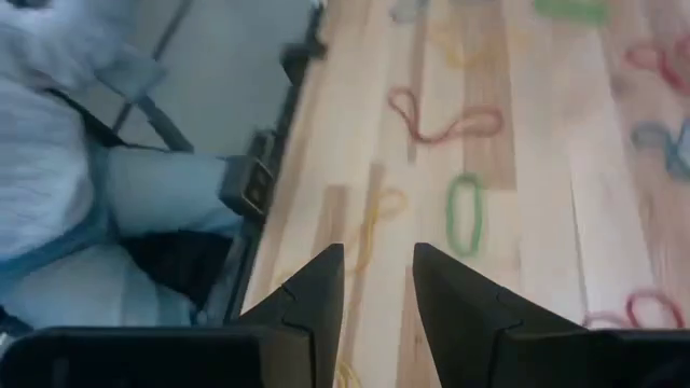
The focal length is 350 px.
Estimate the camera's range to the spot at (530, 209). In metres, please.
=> Approximately 0.285 metres.
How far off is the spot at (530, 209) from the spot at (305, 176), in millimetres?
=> That's roughly 208 millimetres.
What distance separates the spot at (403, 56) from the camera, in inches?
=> Around 15.4 inches.
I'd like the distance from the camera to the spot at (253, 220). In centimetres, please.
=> 34.0 centimetres.
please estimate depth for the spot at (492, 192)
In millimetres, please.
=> Looks like 300 millimetres.
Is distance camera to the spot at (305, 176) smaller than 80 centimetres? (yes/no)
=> Yes
